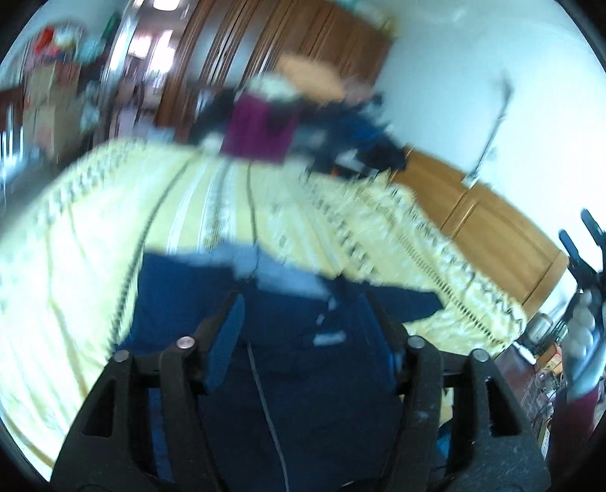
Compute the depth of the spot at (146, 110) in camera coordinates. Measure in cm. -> 172.9
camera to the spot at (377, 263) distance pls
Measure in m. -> 0.863
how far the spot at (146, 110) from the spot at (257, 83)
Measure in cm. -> 133.6
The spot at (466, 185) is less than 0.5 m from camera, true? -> no
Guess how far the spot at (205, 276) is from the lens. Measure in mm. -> 480
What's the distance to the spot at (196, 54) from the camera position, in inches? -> 52.5
